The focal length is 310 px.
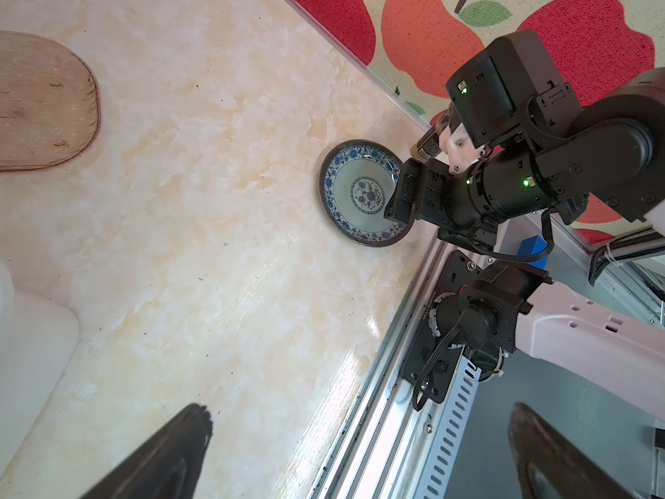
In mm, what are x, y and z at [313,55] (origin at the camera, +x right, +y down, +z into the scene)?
(-27, -281, 478)

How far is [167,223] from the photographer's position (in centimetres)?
36.0

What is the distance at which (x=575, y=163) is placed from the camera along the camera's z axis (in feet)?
0.595

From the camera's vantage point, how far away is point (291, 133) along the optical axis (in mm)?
434

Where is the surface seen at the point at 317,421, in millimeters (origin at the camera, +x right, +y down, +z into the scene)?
(-16, 181, 359)

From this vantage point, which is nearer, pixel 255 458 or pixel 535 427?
pixel 535 427

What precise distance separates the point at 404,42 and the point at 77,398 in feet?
1.960

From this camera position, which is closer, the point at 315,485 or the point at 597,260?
the point at 315,485

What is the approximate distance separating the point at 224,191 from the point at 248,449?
0.268 m

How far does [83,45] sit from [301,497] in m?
0.532

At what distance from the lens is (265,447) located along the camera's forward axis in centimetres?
33.9

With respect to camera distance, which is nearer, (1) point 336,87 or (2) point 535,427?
(2) point 535,427

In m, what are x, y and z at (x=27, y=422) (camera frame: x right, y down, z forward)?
(-0.259, 0.137, 0.291)

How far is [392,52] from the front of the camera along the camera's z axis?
51.9cm

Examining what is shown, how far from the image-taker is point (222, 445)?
328 millimetres

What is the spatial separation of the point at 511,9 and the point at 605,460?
0.642 m

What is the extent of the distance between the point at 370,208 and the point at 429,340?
19.0 cm

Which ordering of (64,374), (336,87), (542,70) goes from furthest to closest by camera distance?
1. (336,87)
2. (64,374)
3. (542,70)

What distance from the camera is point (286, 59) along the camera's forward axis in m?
0.460

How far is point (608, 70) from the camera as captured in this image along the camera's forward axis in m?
0.369

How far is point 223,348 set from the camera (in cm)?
34.9

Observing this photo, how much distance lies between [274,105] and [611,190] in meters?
0.392

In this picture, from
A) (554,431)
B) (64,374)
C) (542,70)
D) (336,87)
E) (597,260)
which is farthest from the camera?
(597,260)
